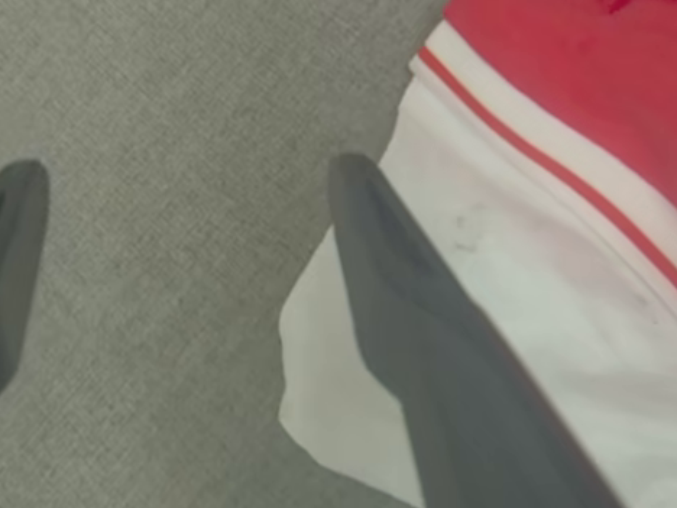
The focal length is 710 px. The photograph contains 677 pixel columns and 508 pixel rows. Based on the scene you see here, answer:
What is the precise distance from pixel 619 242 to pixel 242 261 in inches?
4.07

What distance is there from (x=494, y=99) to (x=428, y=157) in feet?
0.076

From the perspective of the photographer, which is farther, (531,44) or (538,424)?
(531,44)

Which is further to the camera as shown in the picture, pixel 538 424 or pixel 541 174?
pixel 541 174

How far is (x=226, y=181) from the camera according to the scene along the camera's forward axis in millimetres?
217

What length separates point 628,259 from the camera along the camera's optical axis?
20.0 cm

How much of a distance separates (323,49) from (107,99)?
74mm

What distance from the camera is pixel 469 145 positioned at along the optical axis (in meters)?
0.201

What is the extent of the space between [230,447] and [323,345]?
40 millimetres

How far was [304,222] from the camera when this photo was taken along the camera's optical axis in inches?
8.46

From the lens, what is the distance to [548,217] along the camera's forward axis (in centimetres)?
19.9

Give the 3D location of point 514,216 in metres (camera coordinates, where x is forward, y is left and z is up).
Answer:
(0.198, -0.046, 0.011)

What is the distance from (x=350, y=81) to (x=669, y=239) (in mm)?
95

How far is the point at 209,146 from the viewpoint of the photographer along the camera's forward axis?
0.717 ft

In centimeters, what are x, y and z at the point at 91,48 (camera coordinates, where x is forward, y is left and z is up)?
(22.6, 8.4, 7.0)

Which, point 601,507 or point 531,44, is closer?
point 601,507

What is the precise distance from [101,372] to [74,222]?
0.048m

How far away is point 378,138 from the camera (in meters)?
0.215

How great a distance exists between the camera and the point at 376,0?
0.714ft

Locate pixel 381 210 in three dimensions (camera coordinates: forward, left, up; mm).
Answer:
(94, -5, 6)

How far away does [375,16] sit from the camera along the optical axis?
21.7 cm
